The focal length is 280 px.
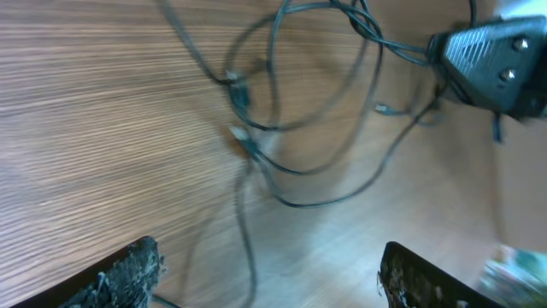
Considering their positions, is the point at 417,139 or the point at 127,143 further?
the point at 417,139

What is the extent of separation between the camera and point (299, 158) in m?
0.29

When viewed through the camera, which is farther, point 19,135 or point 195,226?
point 195,226

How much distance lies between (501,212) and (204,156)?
0.87m

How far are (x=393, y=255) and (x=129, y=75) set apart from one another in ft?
0.63

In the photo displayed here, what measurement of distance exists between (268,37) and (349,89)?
0.13m

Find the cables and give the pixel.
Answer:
[242, 135]

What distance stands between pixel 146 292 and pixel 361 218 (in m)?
0.31

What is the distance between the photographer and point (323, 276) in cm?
31.1

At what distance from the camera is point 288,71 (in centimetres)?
27.7

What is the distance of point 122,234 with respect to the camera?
0.614ft

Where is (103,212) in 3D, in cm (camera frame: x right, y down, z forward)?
(-11.2, 3.8, 18.0)

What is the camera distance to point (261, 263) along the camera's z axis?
0.26m

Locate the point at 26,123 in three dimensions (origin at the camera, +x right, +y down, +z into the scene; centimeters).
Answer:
(-14.2, -1.8, 15.7)

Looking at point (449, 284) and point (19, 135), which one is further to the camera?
point (19, 135)

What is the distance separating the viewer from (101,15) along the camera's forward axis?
179 millimetres

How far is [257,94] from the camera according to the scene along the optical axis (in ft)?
0.83

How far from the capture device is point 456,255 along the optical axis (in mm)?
554
